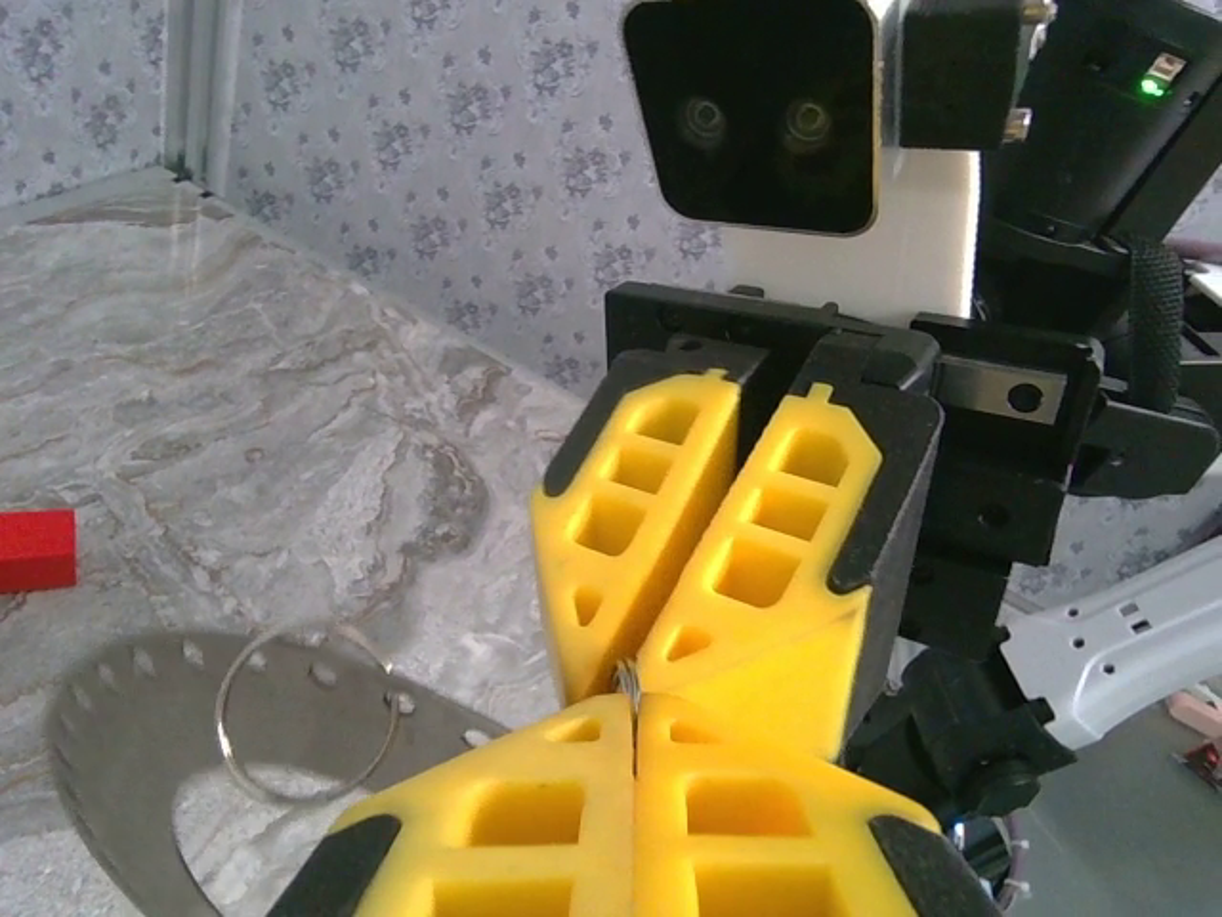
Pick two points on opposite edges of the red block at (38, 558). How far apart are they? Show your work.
Actual span ≈ 3.9 cm
Opposite edges: (38, 511), (38, 589)
Span in pixels = 589 - 511 = 78 px
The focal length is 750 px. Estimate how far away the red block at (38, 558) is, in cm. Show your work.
Depth = focal length × actual span / span in pixels = 750 × 3.9 / 78 = 37.5 cm
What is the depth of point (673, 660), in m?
0.105
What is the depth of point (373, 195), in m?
0.721
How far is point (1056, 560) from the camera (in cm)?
72.0
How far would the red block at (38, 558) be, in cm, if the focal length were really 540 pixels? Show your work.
Depth = focal length × actual span / span in pixels = 540 × 3.9 / 78 = 27.0 cm
